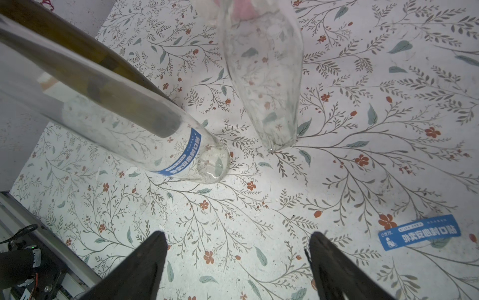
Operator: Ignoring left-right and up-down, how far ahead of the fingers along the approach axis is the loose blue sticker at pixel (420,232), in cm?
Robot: 7.6
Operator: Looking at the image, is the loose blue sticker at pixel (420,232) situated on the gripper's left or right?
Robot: right
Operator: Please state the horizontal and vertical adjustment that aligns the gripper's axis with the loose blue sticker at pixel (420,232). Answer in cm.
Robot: right by 21.9, down by 8.9
